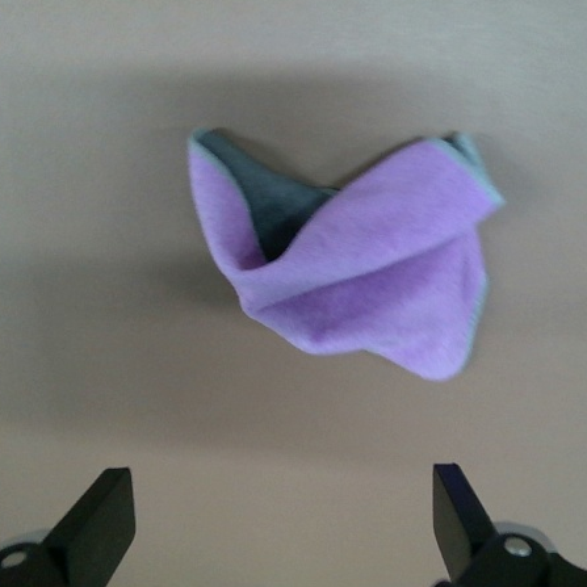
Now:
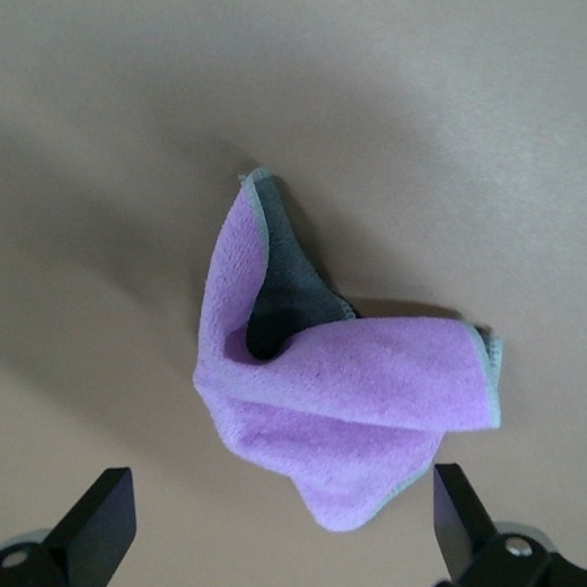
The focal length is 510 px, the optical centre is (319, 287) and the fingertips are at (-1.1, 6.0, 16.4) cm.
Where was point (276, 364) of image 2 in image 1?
[285, 254]
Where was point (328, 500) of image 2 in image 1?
[418, 352]
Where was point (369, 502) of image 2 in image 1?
[447, 333]
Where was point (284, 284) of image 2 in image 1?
[268, 201]
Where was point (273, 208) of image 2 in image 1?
[224, 150]
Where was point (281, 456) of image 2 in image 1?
[349, 333]
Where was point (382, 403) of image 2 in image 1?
[389, 238]
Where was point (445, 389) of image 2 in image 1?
[435, 197]
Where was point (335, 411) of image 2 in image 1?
[355, 266]
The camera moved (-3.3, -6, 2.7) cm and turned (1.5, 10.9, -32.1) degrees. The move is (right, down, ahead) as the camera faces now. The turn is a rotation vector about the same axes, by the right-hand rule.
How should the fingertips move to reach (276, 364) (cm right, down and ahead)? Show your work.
Same point in image 1: (285, 254)
Lens distortion: small
Corrected for the turn = (285, 254) rotated by (-1.5, -10.9, 32.1) degrees = (210, 226)
Parallax in y = 226 - 364 = -138 px
Pixels from centre = 226 - 287 = -61 px
Depth = (focal length * move down - pixels from centre * move ahead) / parallax = (510 * (-6) - (-61) * 2.7) / (-138) = (-3060 - (-164.7)) / (-138) = -2895.3 / (-138) = 21.0 cm
Right of the camera = (x - centre x) * depth / focal length = (276 - 319) * 21.0 / 510 = -1.8 cm
Down from the camera = (y - centre y) * depth / focal length = (364 - 287) * 21.0 / 510 = 3.2 cm
Offset = (right, down, depth) - fingertips = (-1.8, 3.2, 21.0) - (-1.1, 6.0, 16.4) = (-0.7, -2.8, 4.6) cm
Between the fingers? no
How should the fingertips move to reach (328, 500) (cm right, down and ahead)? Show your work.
Same point in image 1: (418, 352)
Lens distortion: small
Corrected for the turn = (418, 352) rotated by (-1.5, -10.9, 32.1) degrees = (272, 380)
Parallax in y = 380 - 500 = -120 px
Pixels from centre = 380 - 287 = 93 px
Depth = (focal length * move down - pixels from centre * move ahead) / parallax = (510 * (-6) - 93 * 2.7) / (-120) = (-3060 - 251.1) / (-120) = -3311.1 / (-120) = 27.6 cm
Right of the camera ≈ 0.5 cm
Down from the camera ≈ 11.7 cm
Offset = (right, down, depth) - fingertips = (0.5, 11.7, 27.6) - (-1.1, 6.0, 16.4) = (1.6, 5.7, 11.2) cm
Between the fingers? no
